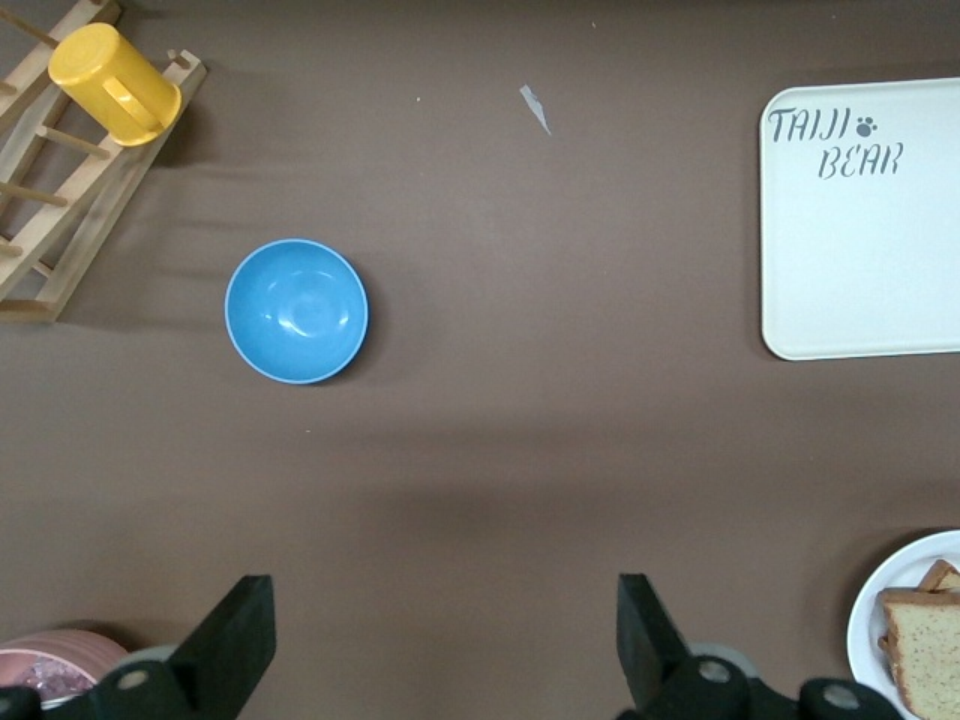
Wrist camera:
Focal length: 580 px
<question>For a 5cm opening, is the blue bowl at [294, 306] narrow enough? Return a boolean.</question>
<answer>false</answer>
